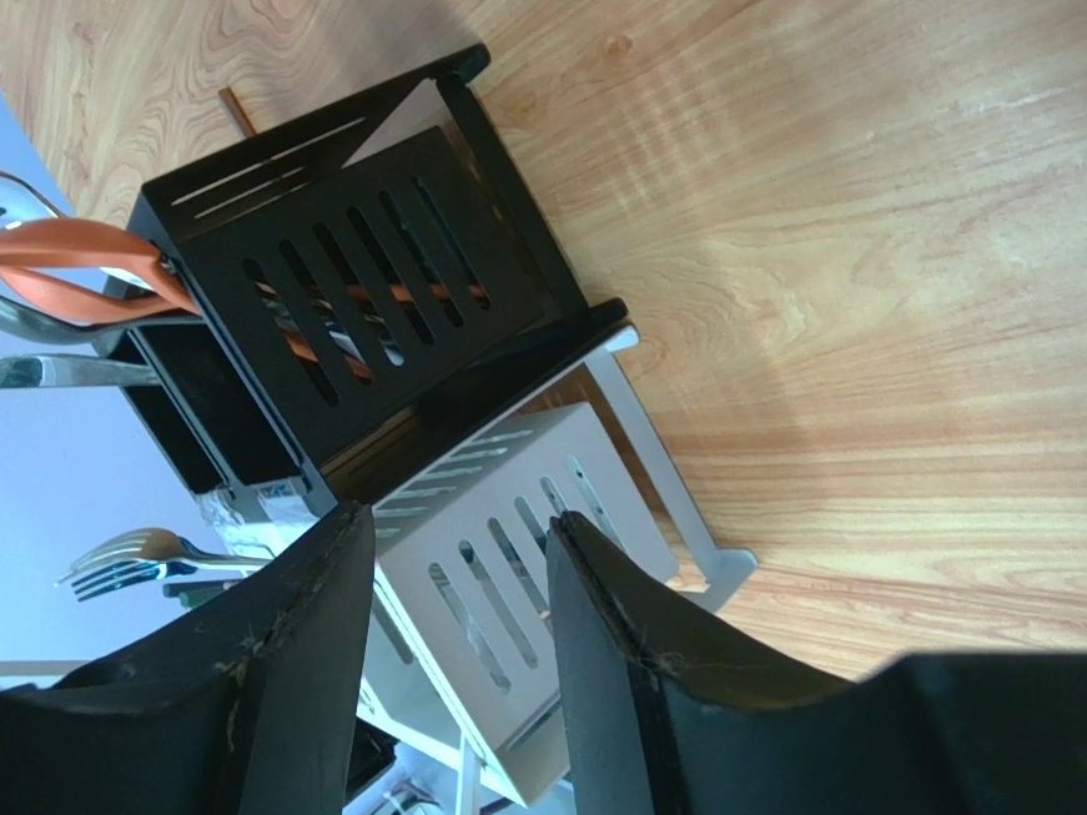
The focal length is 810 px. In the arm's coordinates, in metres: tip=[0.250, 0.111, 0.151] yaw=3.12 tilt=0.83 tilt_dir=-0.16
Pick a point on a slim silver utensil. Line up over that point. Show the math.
Slim silver utensil: at (16, 372)
Going straight down, the gripper lands at: (837, 229)
Gap right in the image ~ -0.261 m
Gap up in the image ~ -0.116 m
Image right, in the arm's axes = (cos(yaw), sin(yaw)) = (cos(3.12), sin(3.12)) = (-1.000, 0.022)
Image up, in the arm's axes = (-sin(yaw), cos(yaw)) = (-0.022, -1.000)
Move = gap right * image right + gap up * image up = -0.261 * (-1.000, 0.022) + (-0.116) * (-0.022, -1.000) = (0.264, 0.110) m
New position = tip + move = (0.250, 0.111) + (0.264, 0.110) = (0.514, 0.221) m
Length of the move = sqrt(0.264**2 + 0.110**2) = 0.286 m
Lined up to begin with (within 0.02 m)? 0.286 >= 0.02, so no
